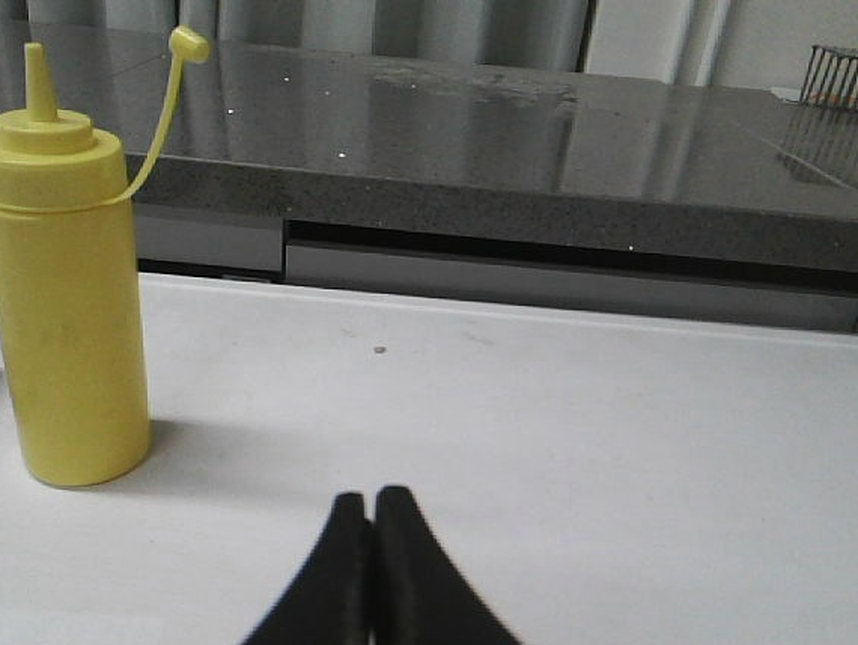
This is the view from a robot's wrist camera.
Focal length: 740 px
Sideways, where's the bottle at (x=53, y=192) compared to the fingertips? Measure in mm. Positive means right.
-131
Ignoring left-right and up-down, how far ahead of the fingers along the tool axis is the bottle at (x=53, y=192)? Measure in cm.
20.0
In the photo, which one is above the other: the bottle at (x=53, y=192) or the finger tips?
the bottle at (x=53, y=192)
